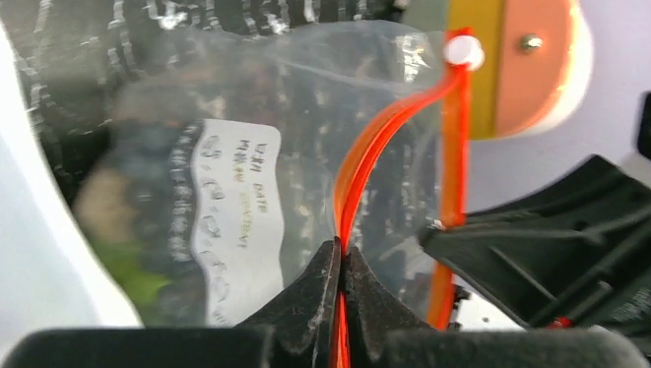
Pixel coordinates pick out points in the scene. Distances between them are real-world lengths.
The spot at pixel column 220, row 362 and the spot at pixel column 43, row 148 sit about 13.1 in from each other.
The spot at pixel column 220, row 362 sits 1.3 in from the camera.
The Euclidean distance from the spot at pixel column 601, row 74 to the spot at pixel column 445, row 283 measures 23.3 in.
Depth comparison of the spot at pixel column 445, row 283 and the spot at pixel column 610, row 136: the farther is the spot at pixel column 610, row 136.
Out of the spot at pixel column 574, row 103 and the spot at pixel column 541, row 248, closest to the camera is the spot at pixel column 541, row 248.
The camera sees the spot at pixel column 43, row 148 at a depth of 11.9 in.
The distance from the camera to the spot at pixel column 601, row 74 is 25.4 in.
